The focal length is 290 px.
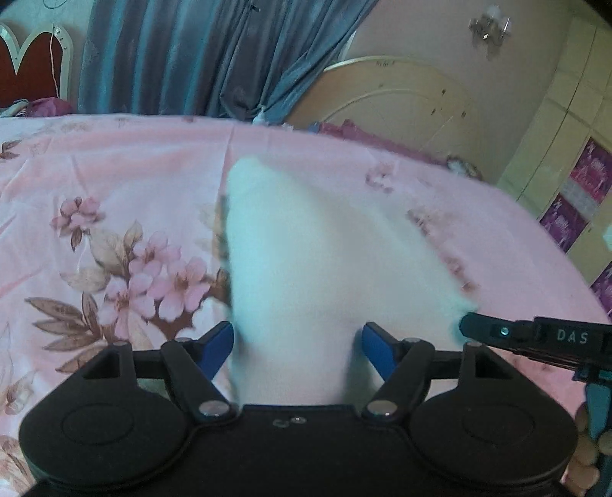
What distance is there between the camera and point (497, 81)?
1499 mm

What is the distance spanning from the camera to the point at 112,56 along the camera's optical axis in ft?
2.803

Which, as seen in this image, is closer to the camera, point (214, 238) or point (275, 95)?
point (214, 238)

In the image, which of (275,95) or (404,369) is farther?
(275,95)

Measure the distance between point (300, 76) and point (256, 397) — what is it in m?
1.477

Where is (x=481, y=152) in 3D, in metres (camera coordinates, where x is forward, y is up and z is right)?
(1.957, 0.899, 1.536)

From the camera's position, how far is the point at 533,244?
0.498 meters

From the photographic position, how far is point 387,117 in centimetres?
155.8

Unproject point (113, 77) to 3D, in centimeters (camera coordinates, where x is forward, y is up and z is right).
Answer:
(92.7, 85.9, -89.0)

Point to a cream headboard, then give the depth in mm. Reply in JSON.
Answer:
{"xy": [390, 99], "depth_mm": 1480}

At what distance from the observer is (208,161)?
300 millimetres

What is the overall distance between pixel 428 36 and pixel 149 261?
193.1cm

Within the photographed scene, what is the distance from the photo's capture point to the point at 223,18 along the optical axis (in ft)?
3.028

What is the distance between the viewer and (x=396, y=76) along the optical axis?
1.375 m

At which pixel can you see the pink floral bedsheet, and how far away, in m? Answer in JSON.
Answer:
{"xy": [114, 172], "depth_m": 0.236}

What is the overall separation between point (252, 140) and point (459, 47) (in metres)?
1.908

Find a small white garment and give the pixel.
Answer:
(306, 260)

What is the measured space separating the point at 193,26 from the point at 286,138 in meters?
1.123

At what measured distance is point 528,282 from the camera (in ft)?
1.176

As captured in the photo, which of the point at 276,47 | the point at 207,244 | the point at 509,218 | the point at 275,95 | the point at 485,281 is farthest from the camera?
the point at 275,95
